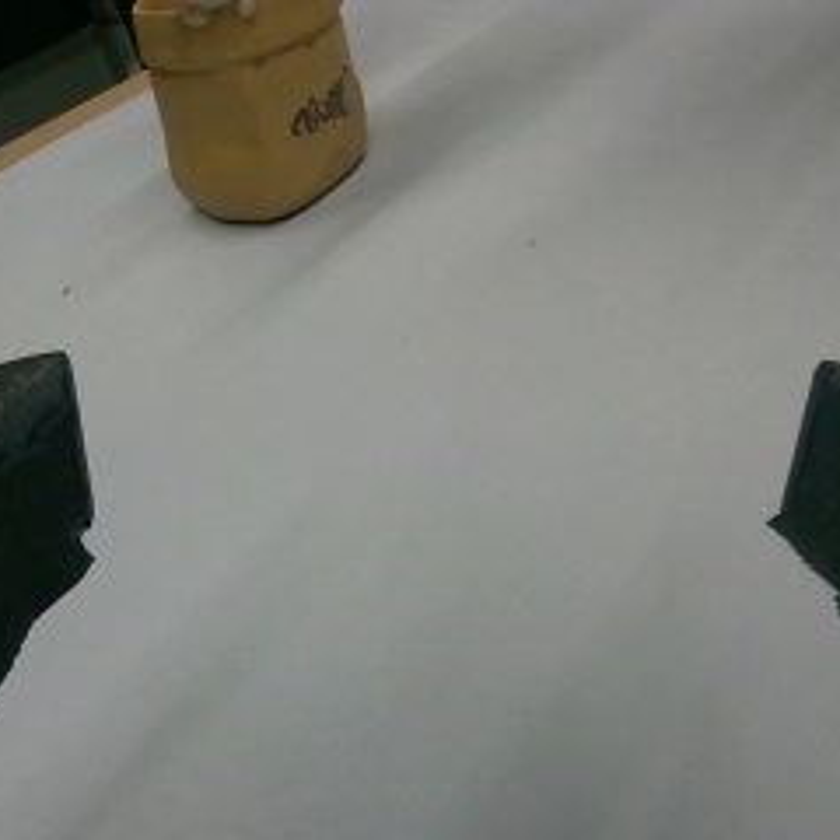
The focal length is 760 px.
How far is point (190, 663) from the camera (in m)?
0.17
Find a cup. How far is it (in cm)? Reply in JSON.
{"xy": [250, 106], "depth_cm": 26.9}
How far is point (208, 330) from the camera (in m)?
0.26
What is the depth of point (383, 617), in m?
0.17
